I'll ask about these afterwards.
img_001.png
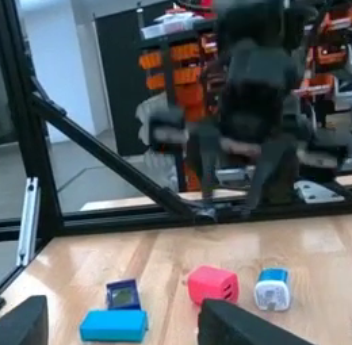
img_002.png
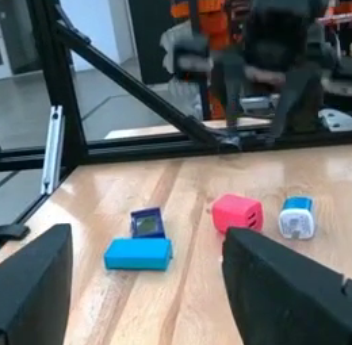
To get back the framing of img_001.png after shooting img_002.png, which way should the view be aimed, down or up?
Up.
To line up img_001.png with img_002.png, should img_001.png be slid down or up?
Up.
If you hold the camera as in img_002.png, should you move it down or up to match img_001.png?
Up.
